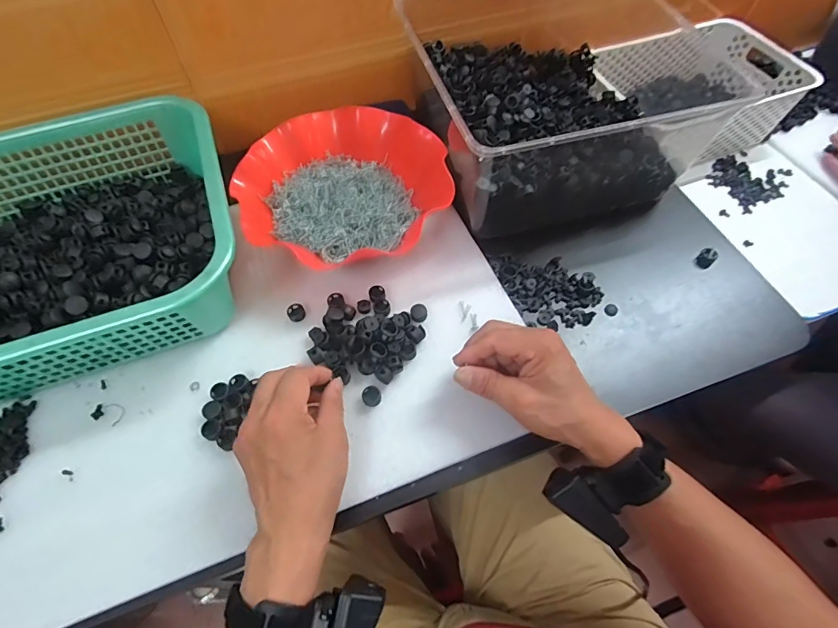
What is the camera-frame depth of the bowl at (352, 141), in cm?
49.3
